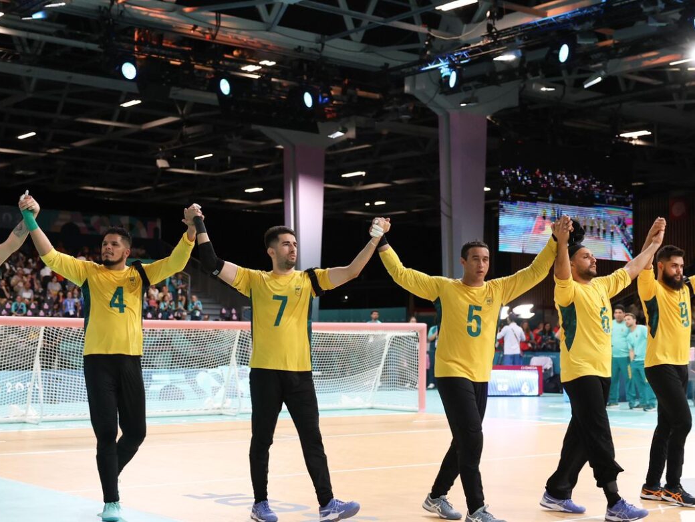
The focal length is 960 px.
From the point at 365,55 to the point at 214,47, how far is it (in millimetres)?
3757

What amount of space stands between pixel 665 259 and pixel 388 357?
10379mm

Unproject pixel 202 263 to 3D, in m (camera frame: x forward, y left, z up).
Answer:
(6.29, 0.96, -0.02)

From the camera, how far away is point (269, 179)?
38.8 meters

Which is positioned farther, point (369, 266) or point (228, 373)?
point (369, 266)

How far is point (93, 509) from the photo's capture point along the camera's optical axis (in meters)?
6.91

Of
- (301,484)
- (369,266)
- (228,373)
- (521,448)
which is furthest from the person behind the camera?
(369,266)

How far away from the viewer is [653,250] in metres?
7.30

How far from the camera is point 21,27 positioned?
18.7 m

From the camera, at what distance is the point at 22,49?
20.3m

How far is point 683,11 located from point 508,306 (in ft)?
59.8

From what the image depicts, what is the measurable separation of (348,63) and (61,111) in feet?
34.6

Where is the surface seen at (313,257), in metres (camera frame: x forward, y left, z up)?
(25.64, 0.91, 0.08)

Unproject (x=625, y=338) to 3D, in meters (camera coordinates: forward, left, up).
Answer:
(18.59, -5.38, -1.49)

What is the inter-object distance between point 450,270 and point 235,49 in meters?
7.15

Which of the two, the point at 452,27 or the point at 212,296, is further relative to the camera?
the point at 212,296

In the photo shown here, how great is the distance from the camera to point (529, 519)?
266 inches

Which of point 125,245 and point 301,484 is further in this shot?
point 301,484

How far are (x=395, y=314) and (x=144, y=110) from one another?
15176mm

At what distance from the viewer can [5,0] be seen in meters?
17.5

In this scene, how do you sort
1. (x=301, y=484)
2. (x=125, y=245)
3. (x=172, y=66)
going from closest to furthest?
1. (x=125, y=245)
2. (x=301, y=484)
3. (x=172, y=66)

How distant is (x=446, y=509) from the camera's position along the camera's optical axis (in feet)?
22.1

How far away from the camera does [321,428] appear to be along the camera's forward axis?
13.6 metres
